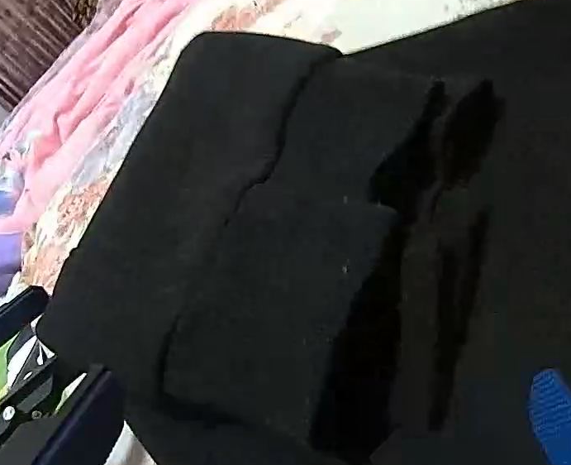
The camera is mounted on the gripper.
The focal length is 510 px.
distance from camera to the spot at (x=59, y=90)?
1.046 meters

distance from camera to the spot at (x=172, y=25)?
0.903 meters

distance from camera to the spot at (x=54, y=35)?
3.802 meters

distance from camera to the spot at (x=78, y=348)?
0.215 meters

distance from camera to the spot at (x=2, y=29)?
3.490 meters

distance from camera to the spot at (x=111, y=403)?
0.104 meters

